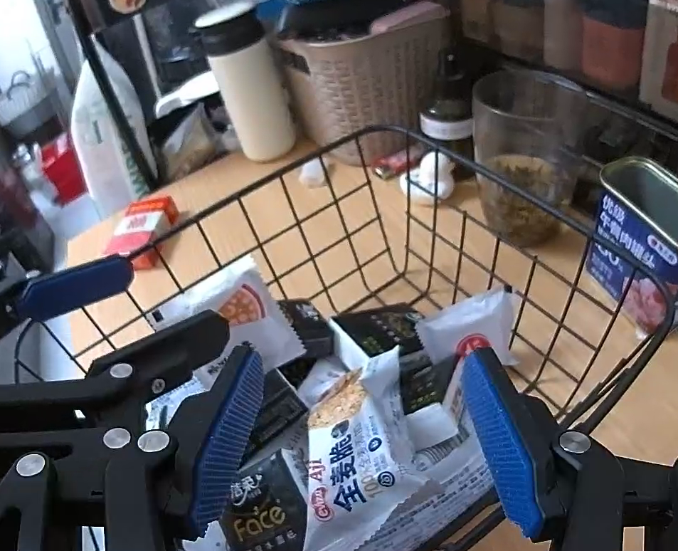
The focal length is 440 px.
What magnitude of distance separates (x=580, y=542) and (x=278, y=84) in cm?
46.8

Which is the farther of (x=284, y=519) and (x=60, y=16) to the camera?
(x=60, y=16)

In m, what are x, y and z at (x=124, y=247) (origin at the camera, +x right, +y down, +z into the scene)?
(-0.211, -0.024, 0.395)

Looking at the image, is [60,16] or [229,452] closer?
[229,452]

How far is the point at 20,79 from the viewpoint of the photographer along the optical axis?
6.687 ft

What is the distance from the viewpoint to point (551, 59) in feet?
0.93

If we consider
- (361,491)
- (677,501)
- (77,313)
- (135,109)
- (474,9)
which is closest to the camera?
(677,501)

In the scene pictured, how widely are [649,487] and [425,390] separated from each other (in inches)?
5.67

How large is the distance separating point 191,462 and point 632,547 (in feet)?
0.78

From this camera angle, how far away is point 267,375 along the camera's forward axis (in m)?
0.23

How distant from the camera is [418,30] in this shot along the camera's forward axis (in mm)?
348

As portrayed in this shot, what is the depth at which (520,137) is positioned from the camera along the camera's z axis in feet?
0.85

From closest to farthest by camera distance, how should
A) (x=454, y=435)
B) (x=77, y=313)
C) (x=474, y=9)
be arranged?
(x=454, y=435)
(x=474, y=9)
(x=77, y=313)

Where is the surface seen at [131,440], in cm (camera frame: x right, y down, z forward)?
(-4.4, 3.5, 8.0)

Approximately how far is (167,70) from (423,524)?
0.97 m

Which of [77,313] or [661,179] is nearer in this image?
[661,179]

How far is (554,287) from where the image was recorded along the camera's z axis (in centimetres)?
29.6

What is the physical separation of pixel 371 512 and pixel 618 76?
1.002 feet

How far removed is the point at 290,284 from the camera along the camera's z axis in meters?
0.35

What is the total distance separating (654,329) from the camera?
23.8 cm

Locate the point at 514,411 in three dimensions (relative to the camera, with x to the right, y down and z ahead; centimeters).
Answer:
(3.7, 3.0, 8.7)

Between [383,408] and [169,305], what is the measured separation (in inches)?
4.63

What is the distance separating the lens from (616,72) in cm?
23.9
